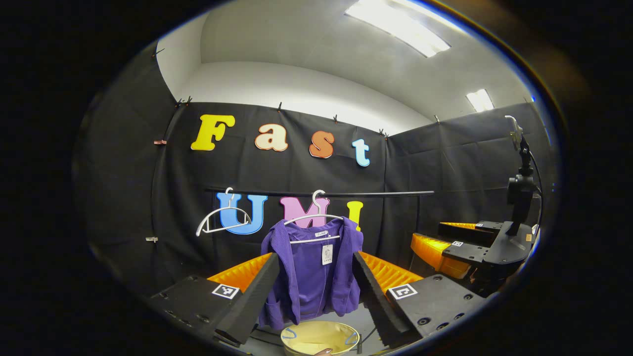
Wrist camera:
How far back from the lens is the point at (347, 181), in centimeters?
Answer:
120.4 centimetres
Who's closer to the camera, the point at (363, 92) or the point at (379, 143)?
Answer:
The point at (379, 143)
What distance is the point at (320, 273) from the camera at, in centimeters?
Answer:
51.8 centimetres
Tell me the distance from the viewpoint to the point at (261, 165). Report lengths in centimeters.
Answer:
99.0 centimetres
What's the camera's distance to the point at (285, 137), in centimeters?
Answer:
109.8 centimetres
